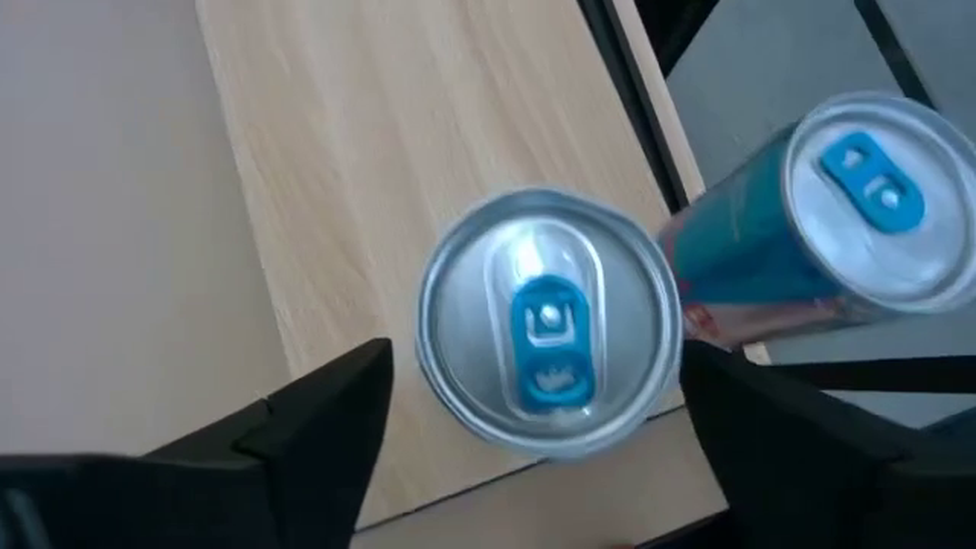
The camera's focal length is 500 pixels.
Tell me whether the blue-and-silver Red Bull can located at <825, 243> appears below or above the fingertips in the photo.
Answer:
Above
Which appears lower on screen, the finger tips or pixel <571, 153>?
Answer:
The finger tips
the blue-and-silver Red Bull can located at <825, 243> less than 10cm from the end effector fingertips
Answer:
Yes
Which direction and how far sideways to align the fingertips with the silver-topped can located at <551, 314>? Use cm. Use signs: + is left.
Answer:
-0.1
